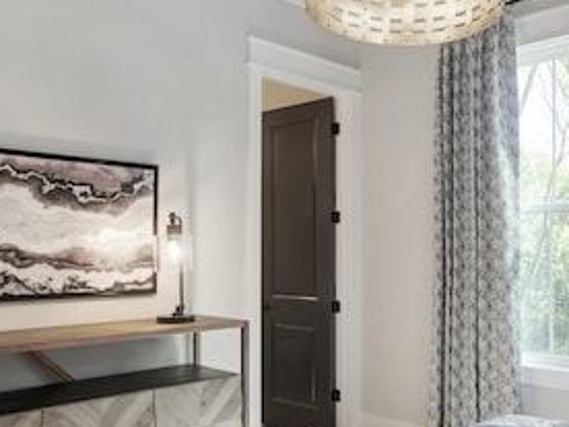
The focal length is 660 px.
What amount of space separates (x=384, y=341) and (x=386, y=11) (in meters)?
2.71

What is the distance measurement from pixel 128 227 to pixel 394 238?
1657 mm

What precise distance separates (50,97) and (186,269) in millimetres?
995

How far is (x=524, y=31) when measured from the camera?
3.48 metres

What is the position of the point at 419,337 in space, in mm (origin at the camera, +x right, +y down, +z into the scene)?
(841, 768, 3940)

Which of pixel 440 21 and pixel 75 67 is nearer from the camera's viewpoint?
pixel 440 21

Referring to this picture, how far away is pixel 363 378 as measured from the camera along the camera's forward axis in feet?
14.1

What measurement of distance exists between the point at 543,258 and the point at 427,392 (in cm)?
108

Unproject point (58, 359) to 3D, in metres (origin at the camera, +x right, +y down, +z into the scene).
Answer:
(-0.96, 0.65, 3.02)

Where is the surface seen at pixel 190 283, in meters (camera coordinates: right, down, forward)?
(-0.47, 0.37, 3.52)

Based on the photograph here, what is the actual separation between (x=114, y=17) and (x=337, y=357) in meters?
2.43

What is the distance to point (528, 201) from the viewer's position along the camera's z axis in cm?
354

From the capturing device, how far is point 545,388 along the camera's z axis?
3.29 metres

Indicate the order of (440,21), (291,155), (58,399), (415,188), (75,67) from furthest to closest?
(291,155) > (415,188) > (75,67) > (58,399) > (440,21)

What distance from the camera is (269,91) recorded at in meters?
5.14

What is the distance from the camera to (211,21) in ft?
12.1

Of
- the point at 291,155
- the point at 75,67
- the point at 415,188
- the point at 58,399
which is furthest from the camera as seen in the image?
the point at 291,155

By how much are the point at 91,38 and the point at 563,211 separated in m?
2.51

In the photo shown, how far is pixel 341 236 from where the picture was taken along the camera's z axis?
434 cm

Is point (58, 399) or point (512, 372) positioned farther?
point (512, 372)

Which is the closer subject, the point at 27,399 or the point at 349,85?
the point at 27,399

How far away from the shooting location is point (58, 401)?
8.65 ft

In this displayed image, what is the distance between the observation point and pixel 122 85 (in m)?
3.34
